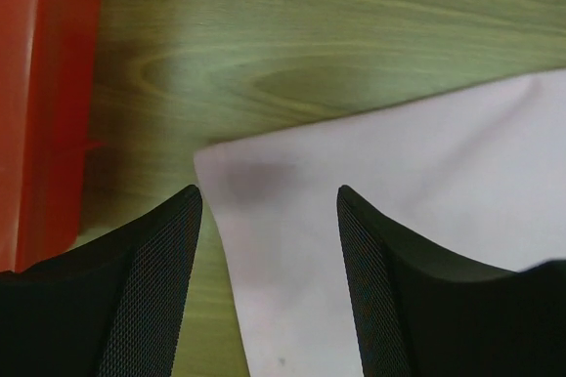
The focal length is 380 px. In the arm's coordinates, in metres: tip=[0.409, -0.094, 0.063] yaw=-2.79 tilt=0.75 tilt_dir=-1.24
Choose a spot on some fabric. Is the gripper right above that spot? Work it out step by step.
Fabric: at (483, 169)
Going straight down, the gripper lands at: (269, 171)
Error right in the image ≈ 0.112 m
Error up in the image ≈ 0.000 m
Image right, in the arm's axes = (cos(yaw), sin(yaw)) = (cos(-2.79), sin(-2.79)) = (-0.939, -0.344)
Image up, in the arm's axes = (-sin(yaw), cos(yaw)) = (0.344, -0.939)
Move = error right × image right + error up × image up = 0.112 × (-0.939, -0.344) + 0.000 × (0.344, -0.939) = (-0.105, -0.039) m
Goal = tip + move = (0.409, -0.094) + (-0.105, -0.039) = (0.304, -0.133) m
Distance to move = √((-0.105)² + (-0.039)²) = 0.112 m
Lined up (within 0.02 m)? 0.112 ≥ 0.02, so no
